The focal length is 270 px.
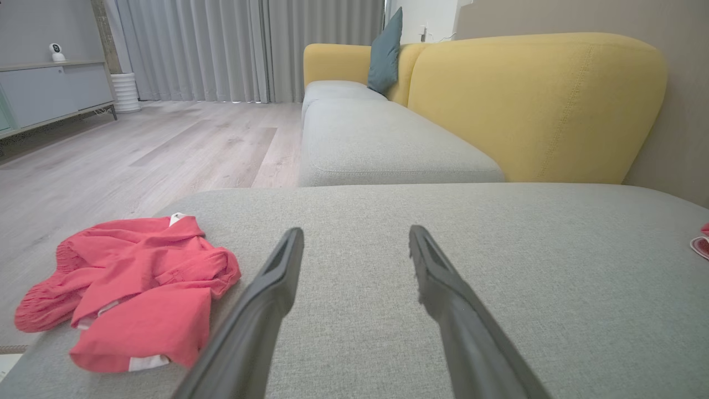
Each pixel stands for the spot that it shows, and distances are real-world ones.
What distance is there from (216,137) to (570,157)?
2150mm

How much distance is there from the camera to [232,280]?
259 mm

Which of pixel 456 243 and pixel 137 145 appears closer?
pixel 456 243

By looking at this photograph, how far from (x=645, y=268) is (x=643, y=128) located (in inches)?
23.16

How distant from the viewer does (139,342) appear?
0.182 meters

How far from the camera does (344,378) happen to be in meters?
0.203

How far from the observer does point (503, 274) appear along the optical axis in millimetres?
294

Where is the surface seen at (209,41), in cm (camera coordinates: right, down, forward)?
(-173.1, -202.3, 312.9)

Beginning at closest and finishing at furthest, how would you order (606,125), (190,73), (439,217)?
1. (439,217)
2. (606,125)
3. (190,73)

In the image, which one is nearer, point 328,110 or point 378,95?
point 328,110

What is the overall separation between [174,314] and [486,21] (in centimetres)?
175.6

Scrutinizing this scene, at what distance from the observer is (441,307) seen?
0.076 m

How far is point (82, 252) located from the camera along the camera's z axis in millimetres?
275

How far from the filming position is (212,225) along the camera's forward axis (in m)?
0.371

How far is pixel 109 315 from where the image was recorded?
0.190 metres

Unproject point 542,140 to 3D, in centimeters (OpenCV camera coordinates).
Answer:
(48.1, -18.2, 68.1)

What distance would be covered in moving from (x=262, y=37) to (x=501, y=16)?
286.7 centimetres

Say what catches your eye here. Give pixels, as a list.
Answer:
- low cabinet [49,91]
